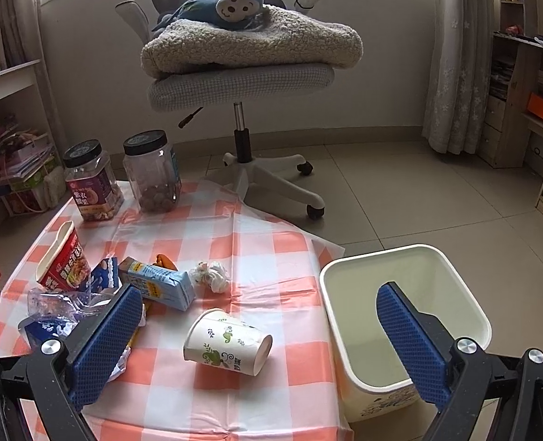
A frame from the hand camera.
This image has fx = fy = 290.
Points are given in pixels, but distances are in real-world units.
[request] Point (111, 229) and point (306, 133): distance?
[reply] 1.134 metres
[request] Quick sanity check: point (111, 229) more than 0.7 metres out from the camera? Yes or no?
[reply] no
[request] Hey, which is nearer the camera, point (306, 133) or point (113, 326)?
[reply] point (113, 326)
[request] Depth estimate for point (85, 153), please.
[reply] 0.492 metres
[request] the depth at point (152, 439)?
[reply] 0.231 metres
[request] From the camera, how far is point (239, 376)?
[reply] 0.304 metres
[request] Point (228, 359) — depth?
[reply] 0.280 metres
